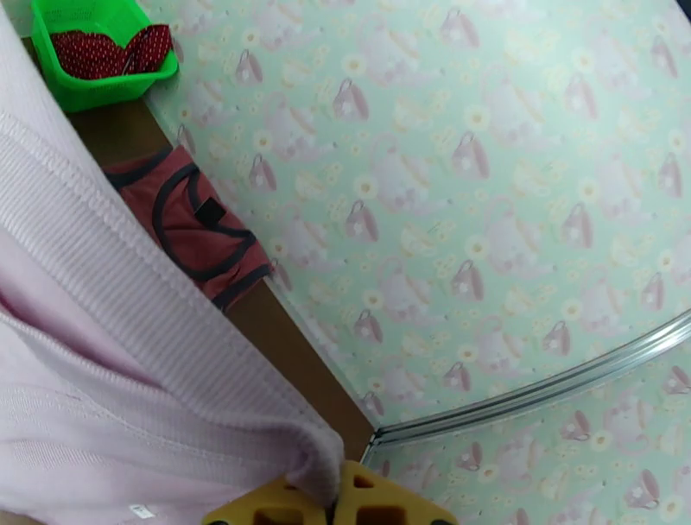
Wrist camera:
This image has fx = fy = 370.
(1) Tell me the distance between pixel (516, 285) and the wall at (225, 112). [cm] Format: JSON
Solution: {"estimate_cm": 56.5}
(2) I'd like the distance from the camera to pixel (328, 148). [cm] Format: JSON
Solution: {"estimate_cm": 52.9}
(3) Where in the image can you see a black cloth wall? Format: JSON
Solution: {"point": null}
